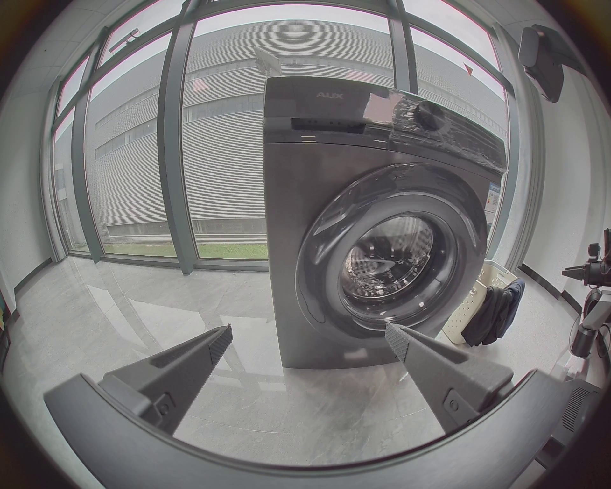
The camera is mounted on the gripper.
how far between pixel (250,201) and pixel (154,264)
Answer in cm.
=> about 105.4cm
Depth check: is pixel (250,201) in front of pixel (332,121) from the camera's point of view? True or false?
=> false
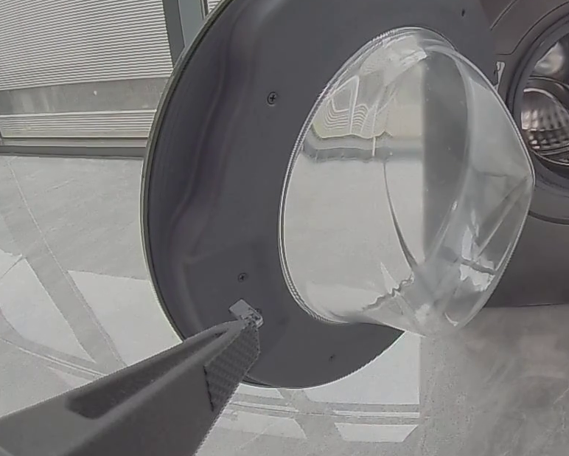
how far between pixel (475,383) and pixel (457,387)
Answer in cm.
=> about 3.3cm
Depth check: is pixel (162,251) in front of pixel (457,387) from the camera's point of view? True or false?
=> true
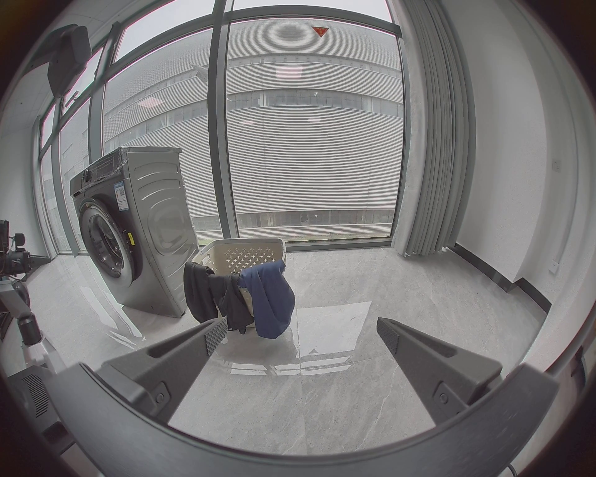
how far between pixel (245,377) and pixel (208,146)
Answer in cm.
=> about 138.1cm
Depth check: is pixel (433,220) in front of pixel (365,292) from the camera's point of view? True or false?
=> false
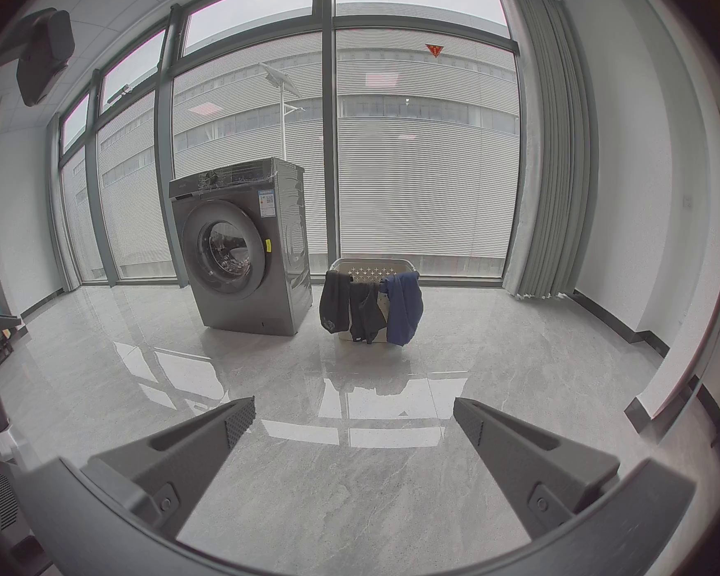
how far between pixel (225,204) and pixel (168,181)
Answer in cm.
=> about 134.3cm
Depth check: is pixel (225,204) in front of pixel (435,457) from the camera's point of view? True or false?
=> false
